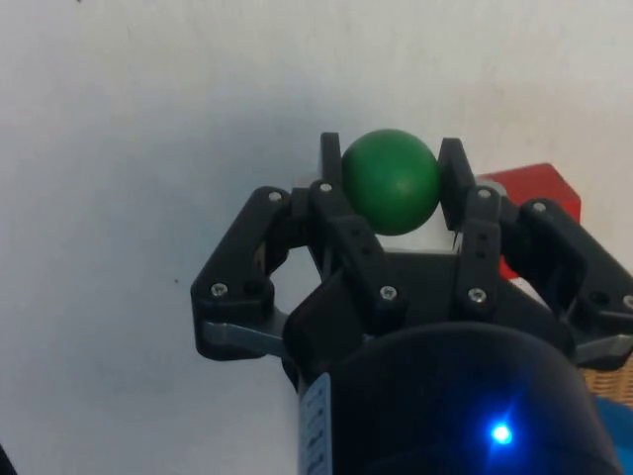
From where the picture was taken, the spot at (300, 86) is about three hundred forty-two millimetres away.
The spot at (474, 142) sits three hundred sixty-four millimetres from the camera.
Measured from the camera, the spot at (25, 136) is three hundred fifty-three millimetres away.
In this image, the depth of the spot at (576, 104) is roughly three hundred fifty-three millimetres.
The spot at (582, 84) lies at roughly three hundred forty-seven millimetres from the camera.
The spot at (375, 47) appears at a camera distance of three hundred thirty-two millimetres.
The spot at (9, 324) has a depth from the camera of four hundred twenty-seven millimetres.
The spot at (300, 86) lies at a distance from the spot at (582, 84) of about one hundred sixty-one millimetres.
